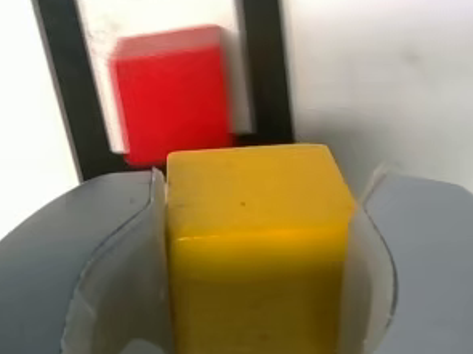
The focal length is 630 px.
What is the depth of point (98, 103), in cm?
26.7
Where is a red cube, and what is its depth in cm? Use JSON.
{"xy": [170, 76], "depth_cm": 22.1}
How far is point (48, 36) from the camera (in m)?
0.255
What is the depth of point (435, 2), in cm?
24.1
